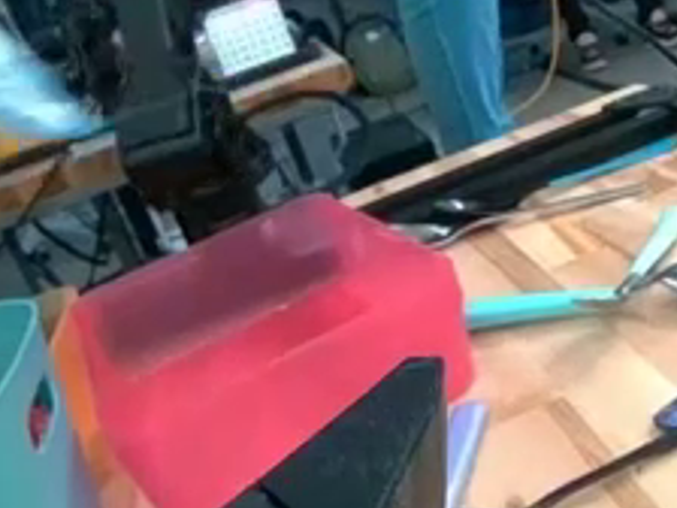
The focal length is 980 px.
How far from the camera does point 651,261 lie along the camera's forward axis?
551mm

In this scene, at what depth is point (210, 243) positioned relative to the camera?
0.72m

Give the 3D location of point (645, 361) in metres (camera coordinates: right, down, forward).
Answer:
(0.152, 0.053, 0.472)

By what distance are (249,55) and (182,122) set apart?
46.86 inches

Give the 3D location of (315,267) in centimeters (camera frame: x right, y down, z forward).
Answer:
(-1.4, 1.0, 72.7)

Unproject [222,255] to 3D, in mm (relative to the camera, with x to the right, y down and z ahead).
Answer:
(-79, 1, 720)

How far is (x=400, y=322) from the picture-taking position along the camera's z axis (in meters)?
0.49

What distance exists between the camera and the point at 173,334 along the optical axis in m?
0.72

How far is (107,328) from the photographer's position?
707mm

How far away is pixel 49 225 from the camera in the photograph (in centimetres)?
194.9

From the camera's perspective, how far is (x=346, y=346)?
0.49 metres

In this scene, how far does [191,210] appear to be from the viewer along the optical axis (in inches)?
29.11

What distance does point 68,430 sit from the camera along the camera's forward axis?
18.90 inches
